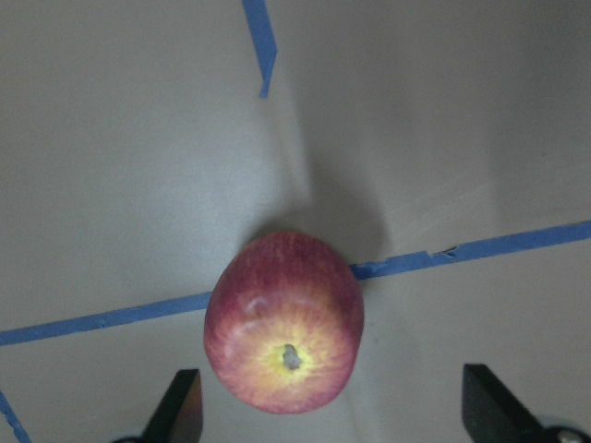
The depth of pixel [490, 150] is 200 mm.
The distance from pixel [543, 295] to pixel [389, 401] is 106 mm.
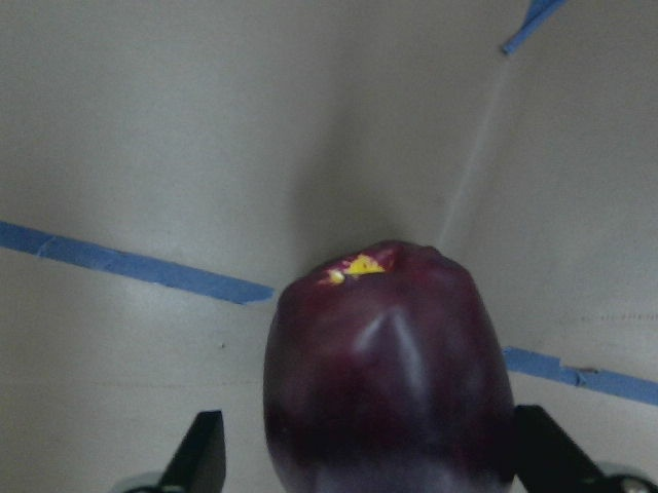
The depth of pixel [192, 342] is 181 mm.
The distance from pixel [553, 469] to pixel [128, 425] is 161 mm.
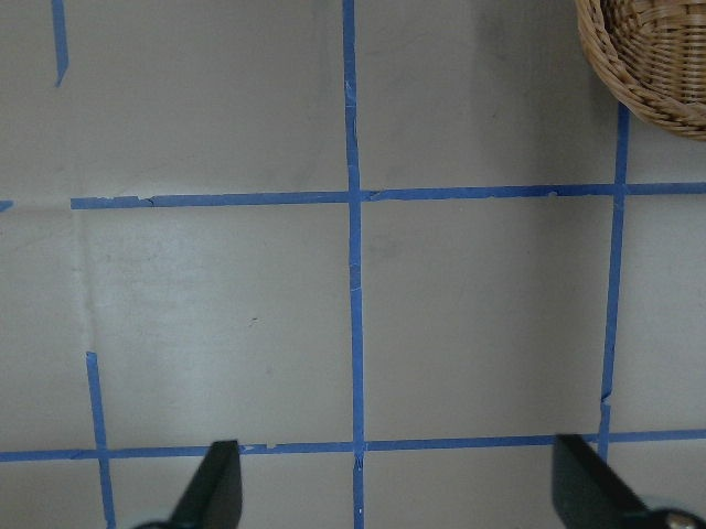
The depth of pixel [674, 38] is 422 mm.
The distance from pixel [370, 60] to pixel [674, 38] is 253 mm.
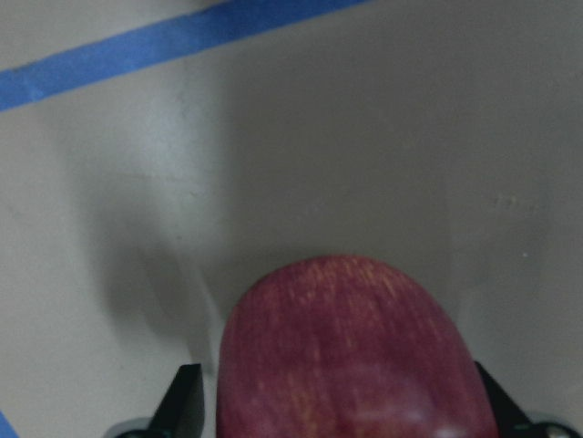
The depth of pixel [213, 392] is 156 mm.
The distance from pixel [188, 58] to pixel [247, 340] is 78 mm.
